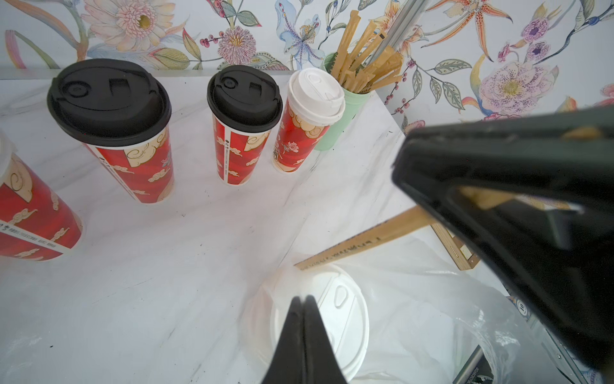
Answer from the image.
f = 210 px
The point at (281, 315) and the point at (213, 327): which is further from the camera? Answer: point at (213, 327)
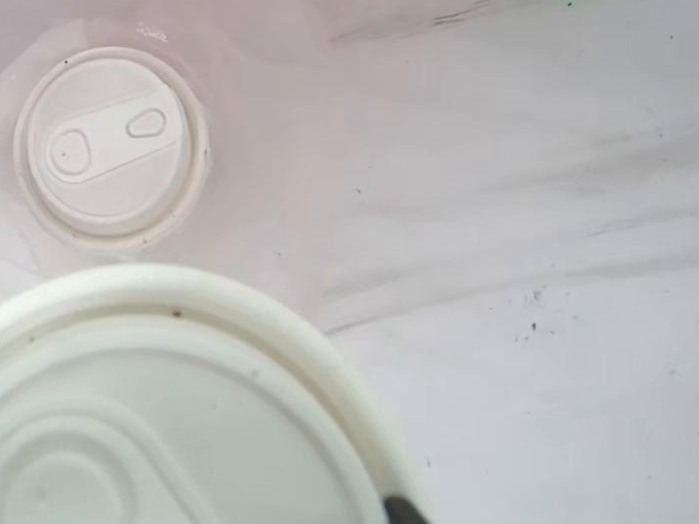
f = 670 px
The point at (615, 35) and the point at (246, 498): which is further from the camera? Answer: point at (615, 35)
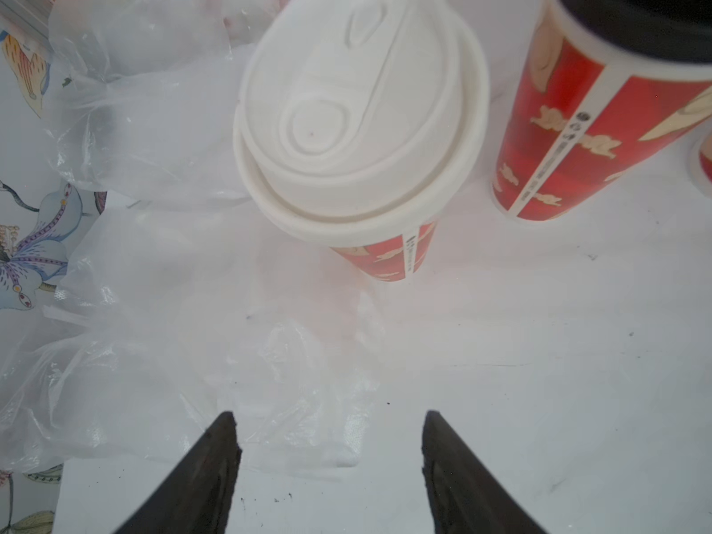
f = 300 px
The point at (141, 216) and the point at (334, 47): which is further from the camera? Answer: point at (141, 216)
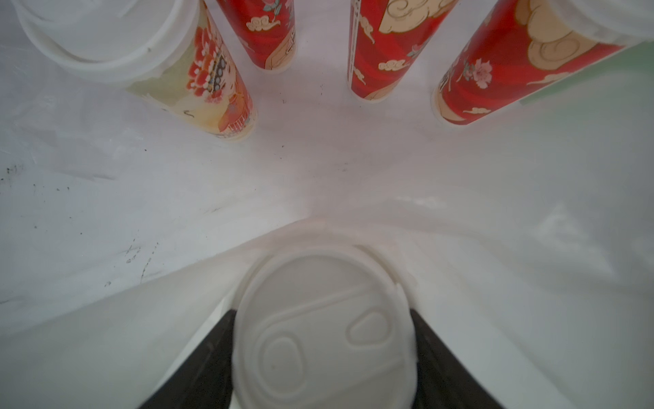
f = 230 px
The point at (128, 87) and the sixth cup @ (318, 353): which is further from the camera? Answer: point at (128, 87)
